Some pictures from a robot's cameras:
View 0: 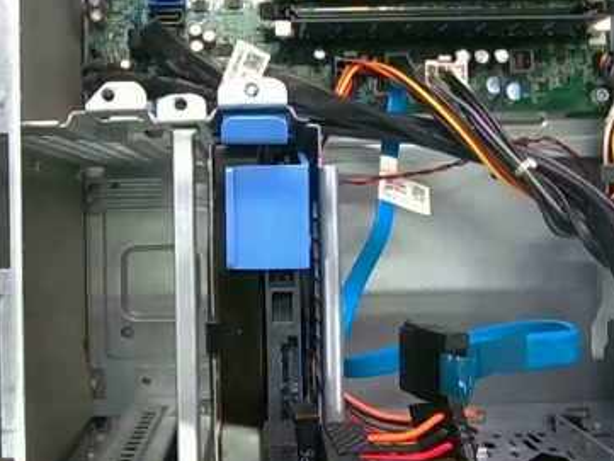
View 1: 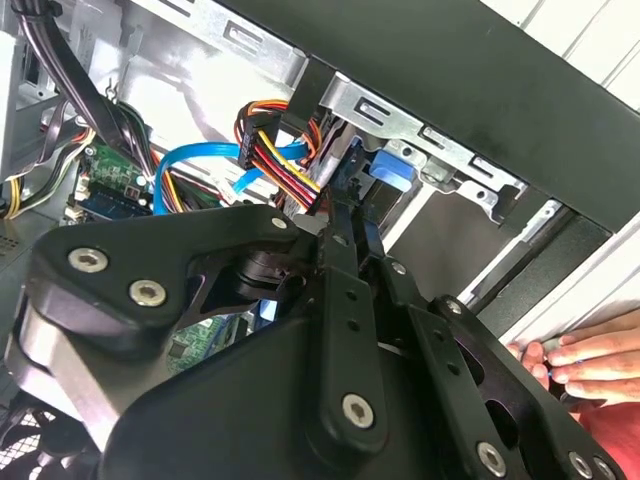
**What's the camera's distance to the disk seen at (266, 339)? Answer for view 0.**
17.6 centimetres

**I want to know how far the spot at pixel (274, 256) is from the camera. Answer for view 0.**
17.1 centimetres

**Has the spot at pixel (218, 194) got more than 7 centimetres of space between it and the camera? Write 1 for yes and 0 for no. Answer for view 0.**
1

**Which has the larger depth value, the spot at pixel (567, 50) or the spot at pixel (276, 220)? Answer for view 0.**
the spot at pixel (567, 50)

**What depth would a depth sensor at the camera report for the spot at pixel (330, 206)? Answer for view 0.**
18.3 centimetres

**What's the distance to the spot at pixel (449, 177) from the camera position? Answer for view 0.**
33.7 centimetres

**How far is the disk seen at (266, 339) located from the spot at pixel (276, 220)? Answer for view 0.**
3.1 centimetres

